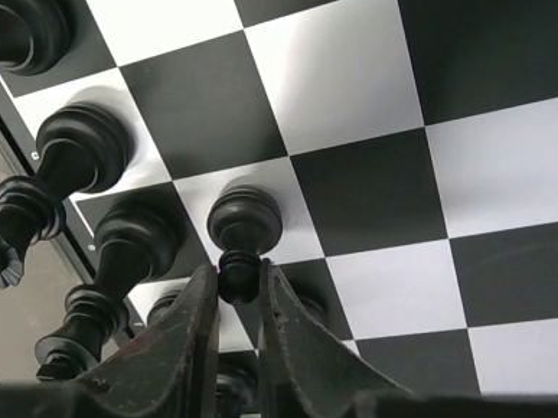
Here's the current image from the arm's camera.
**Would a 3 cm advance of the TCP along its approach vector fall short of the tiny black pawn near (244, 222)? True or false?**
false

